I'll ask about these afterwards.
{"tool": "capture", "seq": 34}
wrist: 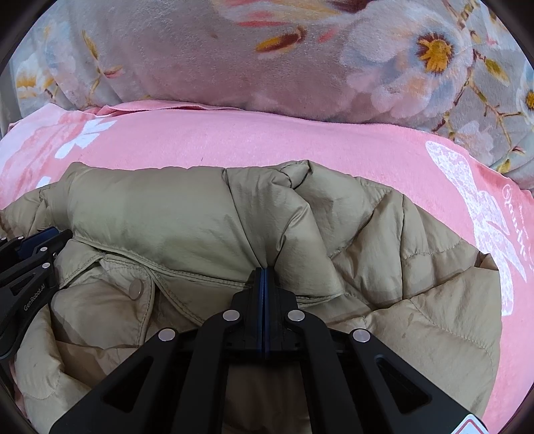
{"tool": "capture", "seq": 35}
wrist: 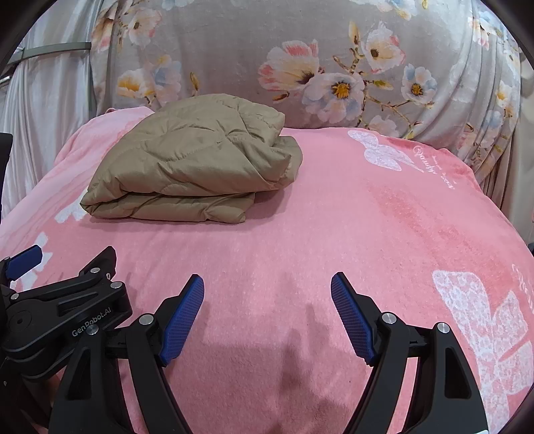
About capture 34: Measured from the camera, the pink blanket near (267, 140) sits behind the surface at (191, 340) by 12.9 cm.
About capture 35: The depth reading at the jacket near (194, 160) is 18.5 cm.
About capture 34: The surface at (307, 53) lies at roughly 16.3 cm from the camera.
